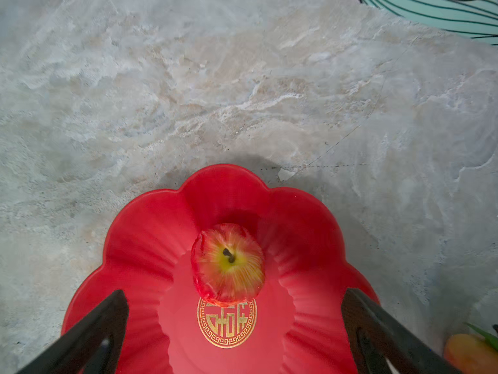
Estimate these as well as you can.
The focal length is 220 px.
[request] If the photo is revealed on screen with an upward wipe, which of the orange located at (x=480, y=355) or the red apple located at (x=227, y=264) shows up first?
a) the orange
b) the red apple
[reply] a)
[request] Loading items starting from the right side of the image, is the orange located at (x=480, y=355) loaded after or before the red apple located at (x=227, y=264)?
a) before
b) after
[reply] a)
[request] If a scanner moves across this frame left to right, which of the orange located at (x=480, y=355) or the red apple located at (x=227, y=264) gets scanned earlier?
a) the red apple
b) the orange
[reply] a)
